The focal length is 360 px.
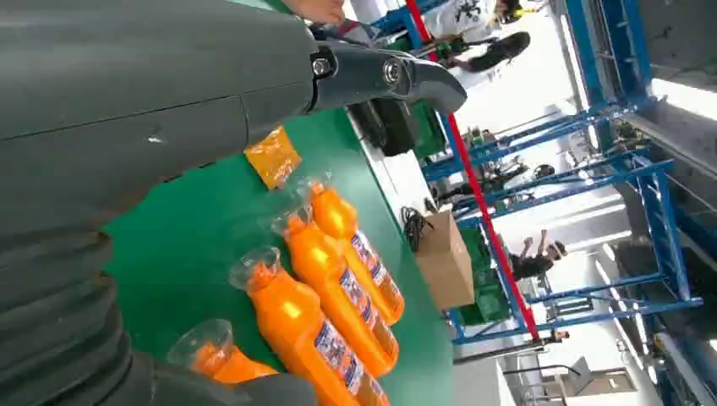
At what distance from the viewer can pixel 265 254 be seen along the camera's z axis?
1.311 ft

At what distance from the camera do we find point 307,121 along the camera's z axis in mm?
681

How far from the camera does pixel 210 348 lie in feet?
0.980

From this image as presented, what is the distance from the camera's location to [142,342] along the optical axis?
296mm
